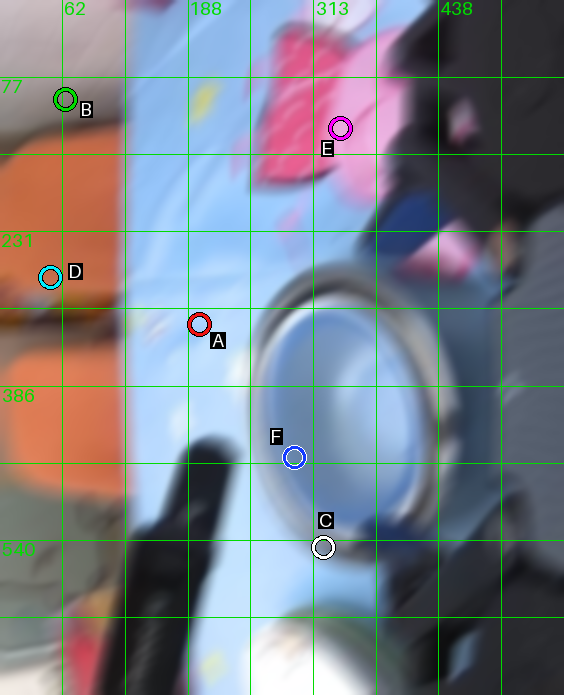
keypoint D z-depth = 91.6 cm
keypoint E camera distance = 26.1 cm
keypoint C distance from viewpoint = 22.6 cm
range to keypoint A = 42.1 cm
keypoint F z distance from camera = 25.7 cm
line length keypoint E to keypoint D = 83.3 cm
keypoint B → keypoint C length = 115.7 cm
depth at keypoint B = 97.2 cm
